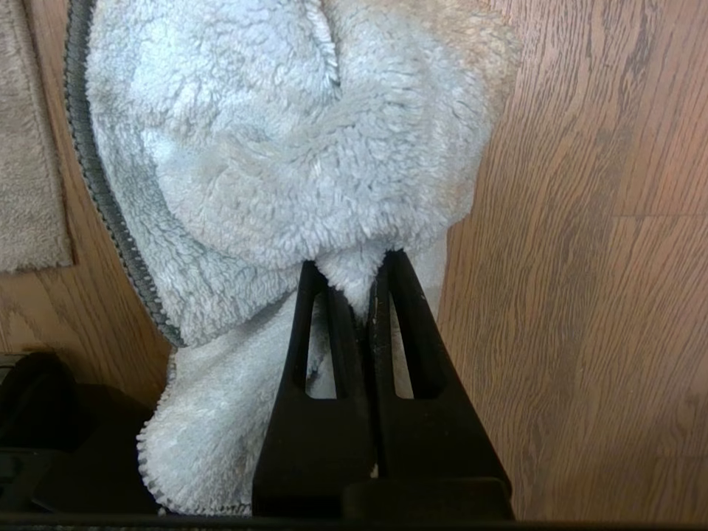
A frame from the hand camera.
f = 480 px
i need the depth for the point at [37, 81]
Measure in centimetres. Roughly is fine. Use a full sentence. Along the camera's viewing axis, the point at [37, 81] is 38 centimetres out.
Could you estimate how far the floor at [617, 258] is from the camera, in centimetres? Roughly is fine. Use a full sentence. Relative to the camera, the floor at [617, 258] sits at a depth of 50 centimetres.
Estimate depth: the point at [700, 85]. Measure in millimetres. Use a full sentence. The distance between the lens and the point at [700, 85] is 439 millimetres.
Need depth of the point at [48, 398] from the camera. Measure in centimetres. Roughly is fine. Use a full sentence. Looking through the camera, the point at [48, 398] is about 46 centimetres away.
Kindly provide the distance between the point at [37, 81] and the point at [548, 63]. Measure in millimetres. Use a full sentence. As the crow flies, the point at [37, 81] to the point at [548, 63] is 440 millimetres.
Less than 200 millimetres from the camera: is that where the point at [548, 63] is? No.
